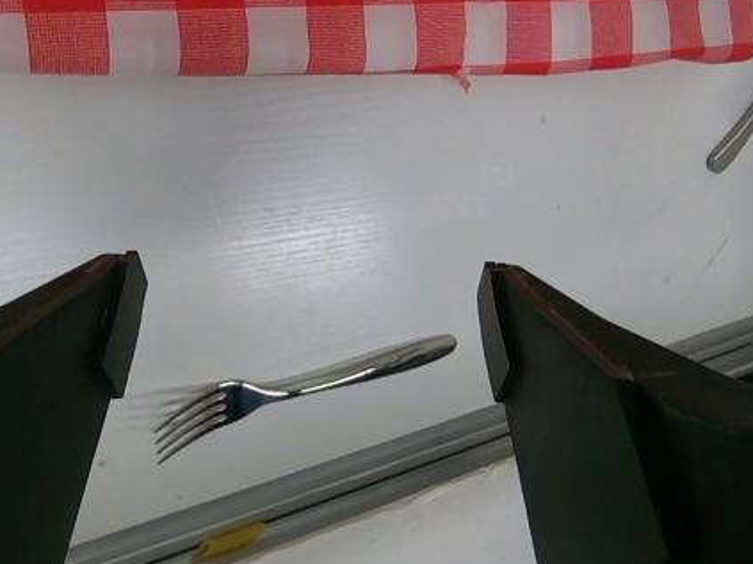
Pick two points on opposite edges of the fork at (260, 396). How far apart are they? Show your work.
True span: about 15.4 cm
Edges: (155, 435), (409, 341)
Apparent span = sqrt((409 - 155)^2 + (435 - 341)^2) = 271 px
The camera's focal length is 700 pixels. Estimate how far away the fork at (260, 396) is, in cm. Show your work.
Depth = focal length * true span / apparent span = 700 * 15.4 / 271 = 39.8 cm
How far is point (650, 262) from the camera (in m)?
0.507
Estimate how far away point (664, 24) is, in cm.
39.8
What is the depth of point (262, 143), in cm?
34.1
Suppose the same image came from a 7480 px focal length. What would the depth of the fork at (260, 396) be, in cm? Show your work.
Depth = focal length * true span / apparent span = 7480 * 15.4 / 271 = 425.1 cm
